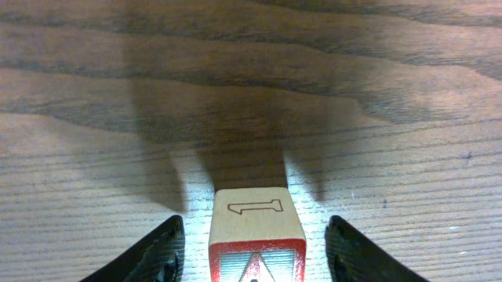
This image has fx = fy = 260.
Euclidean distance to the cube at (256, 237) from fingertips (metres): 0.02
